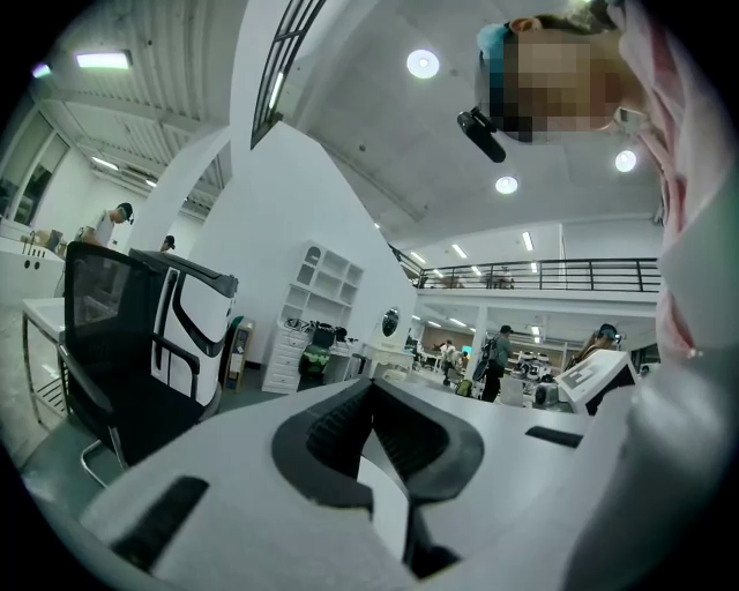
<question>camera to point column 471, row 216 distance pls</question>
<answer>It's 5149 millimetres away.</answer>
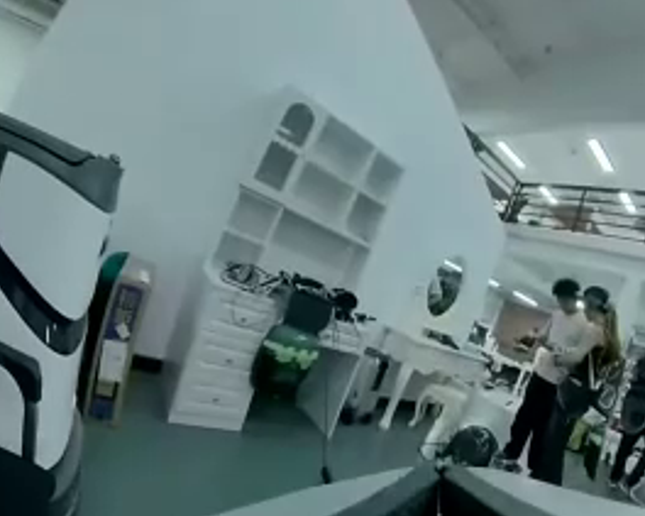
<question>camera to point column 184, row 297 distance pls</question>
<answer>It's 2237 millimetres away.</answer>
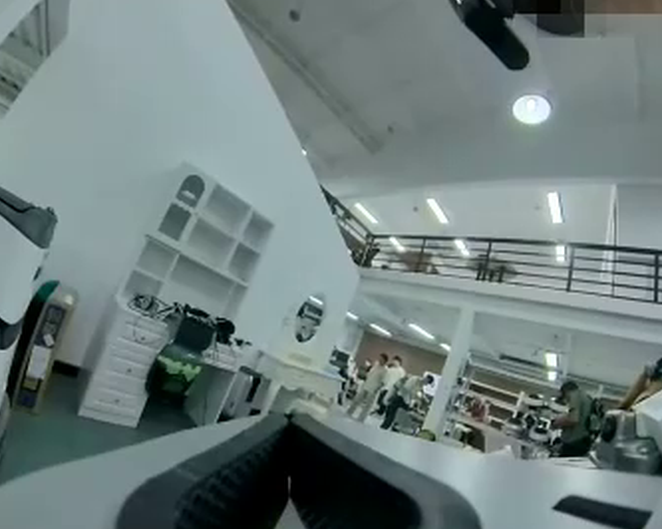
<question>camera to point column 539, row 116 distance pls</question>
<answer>It's 3580 millimetres away.</answer>
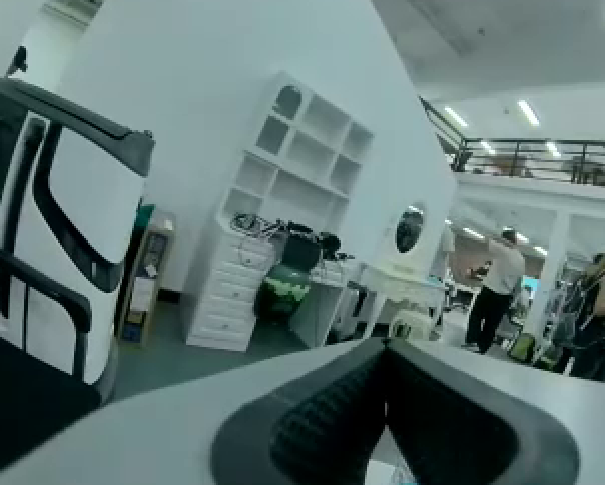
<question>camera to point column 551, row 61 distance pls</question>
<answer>It's 3705 millimetres away.</answer>
